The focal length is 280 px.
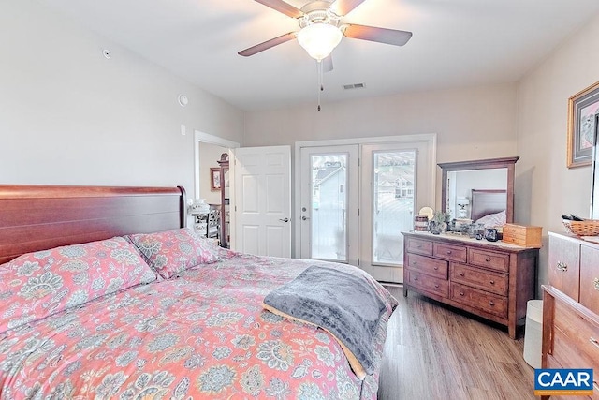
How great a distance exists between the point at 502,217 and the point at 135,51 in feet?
13.1

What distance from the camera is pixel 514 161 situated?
286 centimetres

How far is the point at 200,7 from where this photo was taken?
195cm

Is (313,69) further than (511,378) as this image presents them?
Yes

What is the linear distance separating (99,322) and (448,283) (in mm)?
3042

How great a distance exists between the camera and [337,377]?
1.08 m

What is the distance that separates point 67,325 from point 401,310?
2.89m

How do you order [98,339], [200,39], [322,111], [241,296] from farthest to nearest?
[322,111], [200,39], [241,296], [98,339]

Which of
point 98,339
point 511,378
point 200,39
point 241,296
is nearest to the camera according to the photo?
point 98,339

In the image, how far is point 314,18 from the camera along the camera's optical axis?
68.5 inches

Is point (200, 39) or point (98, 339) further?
point (200, 39)

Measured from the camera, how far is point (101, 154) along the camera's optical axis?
2334 mm

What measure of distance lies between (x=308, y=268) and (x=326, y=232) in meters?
2.19

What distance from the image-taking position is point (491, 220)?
3047 mm

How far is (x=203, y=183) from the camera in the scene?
6.56 meters

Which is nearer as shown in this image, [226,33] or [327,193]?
[226,33]

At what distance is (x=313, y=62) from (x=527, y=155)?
2492 millimetres

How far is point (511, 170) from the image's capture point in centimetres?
290

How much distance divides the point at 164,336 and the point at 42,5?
7.70 ft

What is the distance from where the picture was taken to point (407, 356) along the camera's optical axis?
2.26 m

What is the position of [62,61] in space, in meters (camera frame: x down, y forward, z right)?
(-1.00, 2.04, -1.72)

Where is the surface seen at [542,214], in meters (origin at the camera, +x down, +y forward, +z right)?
(0.14, 2.72, 2.34)

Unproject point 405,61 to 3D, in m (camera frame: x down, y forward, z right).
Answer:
(-1.37, 2.79, 1.05)
